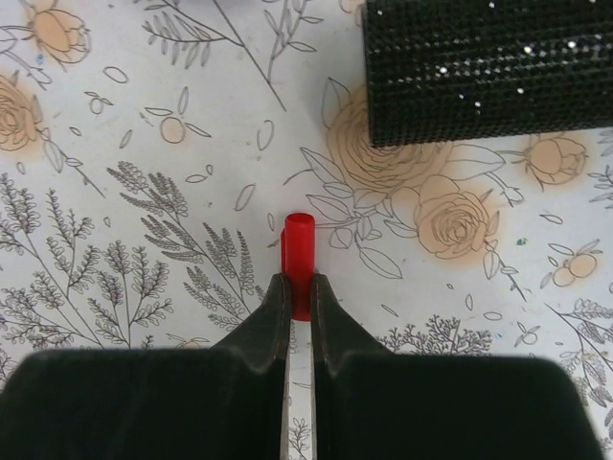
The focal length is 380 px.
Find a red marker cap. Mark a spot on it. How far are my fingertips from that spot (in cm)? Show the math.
Where the fingertips would meet: at (303, 282), depth: about 14.9 cm
Red marker cap: at (298, 251), depth: about 13.7 cm
Ahead = object depth - fingertip depth = 13.7 - 14.9 = -1.2 cm
Right of the fingertips: about -0.2 cm
Down from the fingertips: about -1.3 cm
Distance = sqrt(ahead^2 + right^2 + down^2) = sqrt((-1.2)^2 + (-0.2)^2 + (-1.3)^2) = 1.8 cm
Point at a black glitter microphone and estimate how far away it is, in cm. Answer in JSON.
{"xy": [484, 67], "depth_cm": 8.7}
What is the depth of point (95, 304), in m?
0.168
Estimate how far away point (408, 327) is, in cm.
15.9
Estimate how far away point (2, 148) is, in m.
0.142
